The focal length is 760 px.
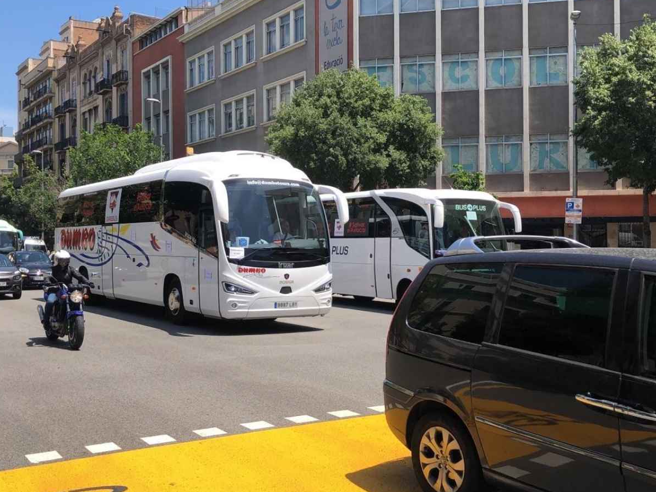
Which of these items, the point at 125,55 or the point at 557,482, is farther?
the point at 125,55

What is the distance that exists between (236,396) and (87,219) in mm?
13074

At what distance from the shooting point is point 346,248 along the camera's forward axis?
20616mm

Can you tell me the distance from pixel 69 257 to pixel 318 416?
670 cm

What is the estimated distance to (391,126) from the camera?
95.6 ft

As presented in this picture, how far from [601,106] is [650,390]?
24451 mm

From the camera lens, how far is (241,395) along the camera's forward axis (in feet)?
27.7

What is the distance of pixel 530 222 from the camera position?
33.9 meters

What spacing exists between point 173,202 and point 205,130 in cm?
3320

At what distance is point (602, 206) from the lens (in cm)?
3264

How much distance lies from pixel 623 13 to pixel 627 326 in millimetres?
32671

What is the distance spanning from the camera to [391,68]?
116ft

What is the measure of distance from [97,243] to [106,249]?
69 cm

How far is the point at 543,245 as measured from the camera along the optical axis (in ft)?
74.6

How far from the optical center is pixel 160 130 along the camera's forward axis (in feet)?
176

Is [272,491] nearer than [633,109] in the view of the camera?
Yes

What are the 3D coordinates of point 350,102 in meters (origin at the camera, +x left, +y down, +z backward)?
(-0.85, -5.45, -28.92)

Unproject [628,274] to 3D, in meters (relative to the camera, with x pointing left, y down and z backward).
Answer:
(-1.53, 0.15, -3.94)

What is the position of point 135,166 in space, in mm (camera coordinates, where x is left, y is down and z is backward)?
(11265, -4636, -43950)

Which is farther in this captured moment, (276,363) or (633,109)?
(633,109)

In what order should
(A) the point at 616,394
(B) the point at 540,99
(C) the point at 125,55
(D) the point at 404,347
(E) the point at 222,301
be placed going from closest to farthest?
(A) the point at 616,394 < (D) the point at 404,347 < (E) the point at 222,301 < (B) the point at 540,99 < (C) the point at 125,55

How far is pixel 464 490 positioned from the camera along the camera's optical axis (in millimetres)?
4584

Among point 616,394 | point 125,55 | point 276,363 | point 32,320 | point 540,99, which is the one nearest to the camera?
point 616,394
